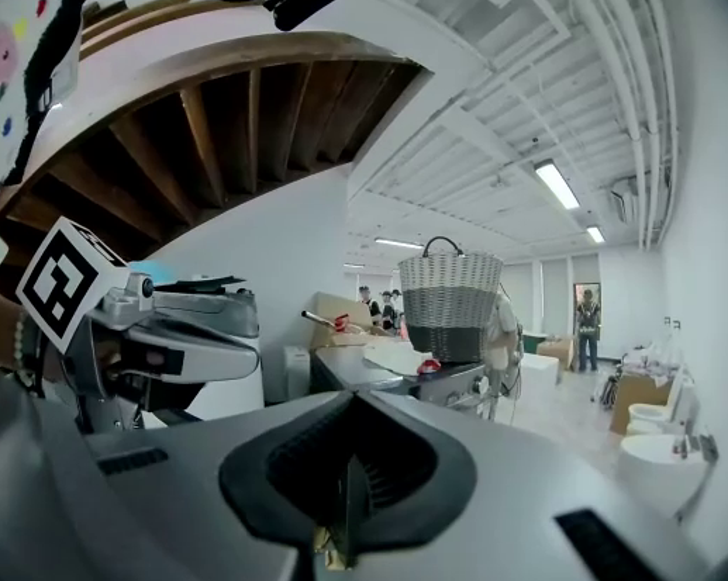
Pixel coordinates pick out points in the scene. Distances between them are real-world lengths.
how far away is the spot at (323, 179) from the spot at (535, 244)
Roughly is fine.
approximately 492 centimeters
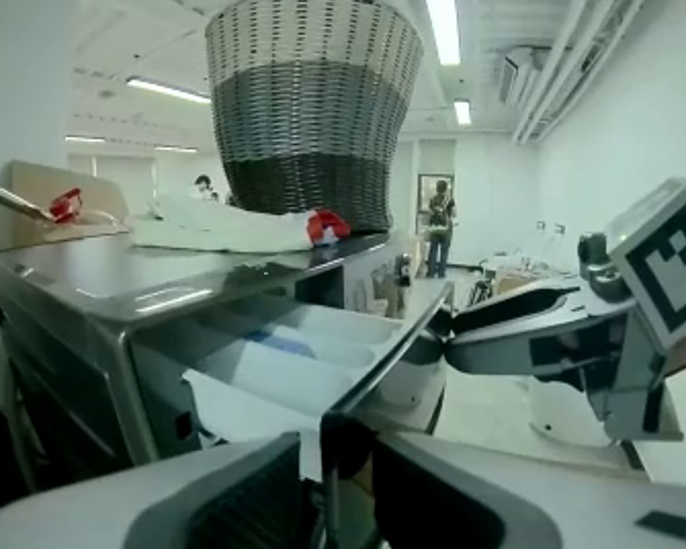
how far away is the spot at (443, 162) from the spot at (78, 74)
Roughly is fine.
approximately 527 centimeters
